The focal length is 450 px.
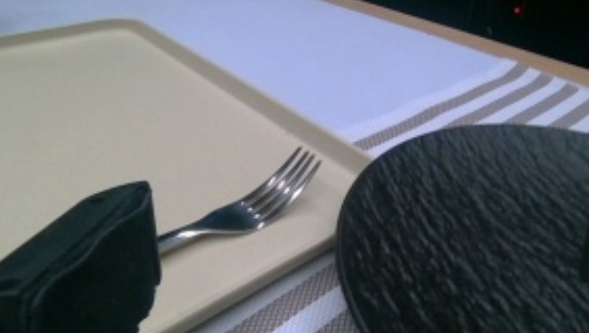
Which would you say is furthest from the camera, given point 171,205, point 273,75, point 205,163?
point 273,75

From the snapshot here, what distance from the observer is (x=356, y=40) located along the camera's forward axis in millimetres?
450

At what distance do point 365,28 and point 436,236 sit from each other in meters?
0.34

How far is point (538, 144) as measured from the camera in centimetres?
24.2

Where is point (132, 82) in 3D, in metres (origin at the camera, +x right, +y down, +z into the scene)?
(-0.124, -0.065, 0.358)

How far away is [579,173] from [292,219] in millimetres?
152

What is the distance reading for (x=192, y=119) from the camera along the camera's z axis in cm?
30.8

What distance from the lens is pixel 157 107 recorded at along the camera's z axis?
1.060ft

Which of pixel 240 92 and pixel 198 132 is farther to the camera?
pixel 240 92

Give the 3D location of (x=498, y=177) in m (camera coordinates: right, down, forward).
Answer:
(0.106, 0.006, 0.227)

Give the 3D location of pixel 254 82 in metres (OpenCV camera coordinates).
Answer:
(-0.031, -0.068, 0.368)

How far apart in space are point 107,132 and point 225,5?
0.32m

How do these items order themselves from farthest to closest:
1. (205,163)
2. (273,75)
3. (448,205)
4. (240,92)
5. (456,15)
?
(456,15) > (273,75) > (240,92) > (205,163) > (448,205)

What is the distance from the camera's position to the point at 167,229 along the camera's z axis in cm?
22.0

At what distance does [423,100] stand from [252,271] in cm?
20.5

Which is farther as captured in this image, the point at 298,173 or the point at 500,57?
the point at 500,57

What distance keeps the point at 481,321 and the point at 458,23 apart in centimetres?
165.1

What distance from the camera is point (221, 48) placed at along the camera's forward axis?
431 millimetres

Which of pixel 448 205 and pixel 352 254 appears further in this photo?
pixel 448 205

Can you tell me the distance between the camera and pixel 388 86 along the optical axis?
1.176 ft

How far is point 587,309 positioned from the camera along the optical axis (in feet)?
0.54

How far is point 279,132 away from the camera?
0.29 m

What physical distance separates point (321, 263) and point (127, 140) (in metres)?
0.15
